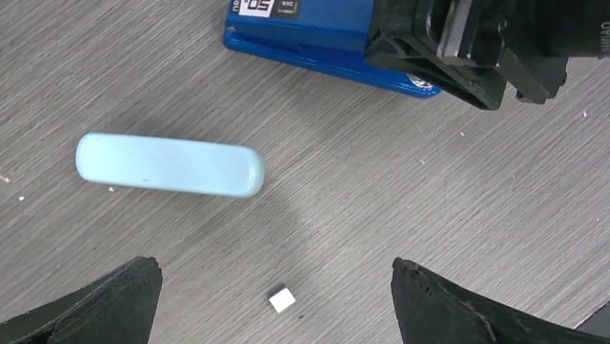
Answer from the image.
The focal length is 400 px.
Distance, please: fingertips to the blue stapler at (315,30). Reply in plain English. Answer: Measured from the fingertips, the blue stapler at (315,30) is 14.0 centimeters away.
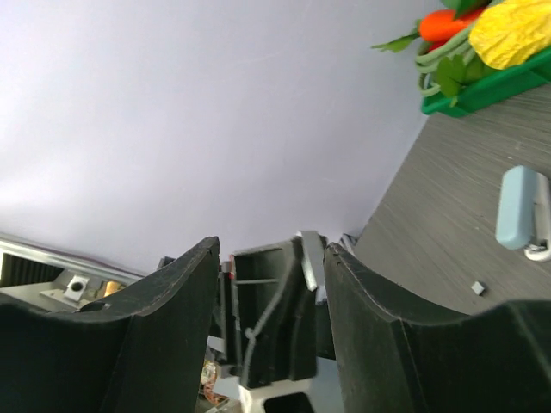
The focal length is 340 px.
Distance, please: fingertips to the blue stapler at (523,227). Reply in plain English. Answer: Measured from the fingertips, the blue stapler at (523,227) is 31.8 centimeters away.
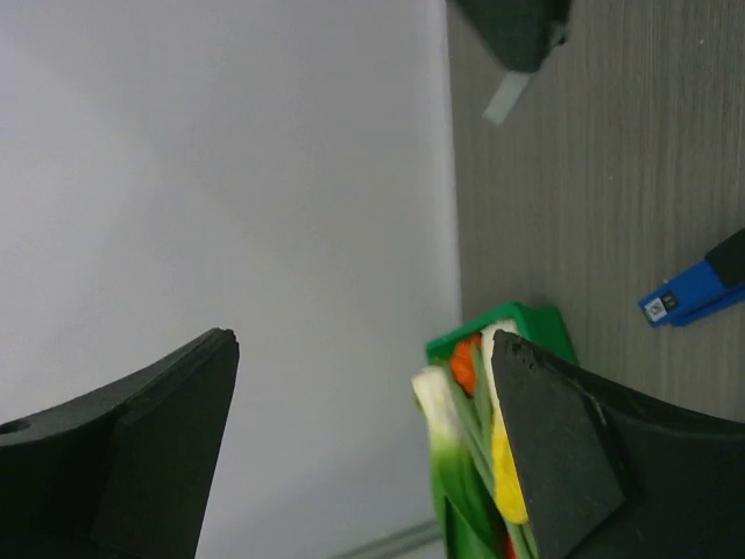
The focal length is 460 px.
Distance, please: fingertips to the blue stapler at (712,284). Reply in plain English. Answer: Measured from the fingertips, the blue stapler at (712,284) is 26.6 centimeters away.
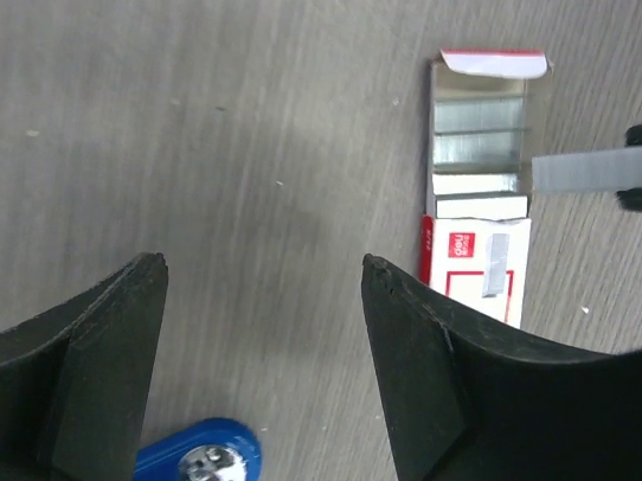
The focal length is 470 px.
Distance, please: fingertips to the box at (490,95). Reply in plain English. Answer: Measured from the fingertips, the box at (490,95) is 10.9 centimeters away.
